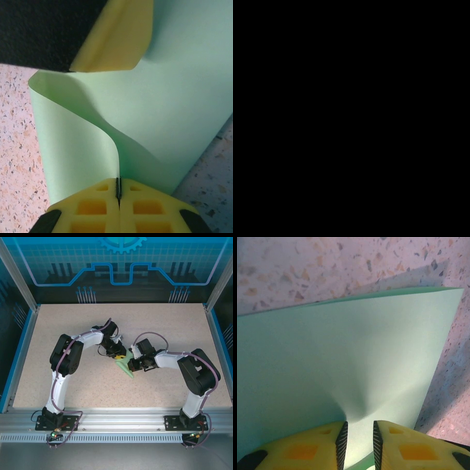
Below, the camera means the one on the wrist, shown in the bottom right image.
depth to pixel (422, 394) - 13 centimetres
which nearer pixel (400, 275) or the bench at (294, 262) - The bench at (294, 262)
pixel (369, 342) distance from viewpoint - 8 centimetres
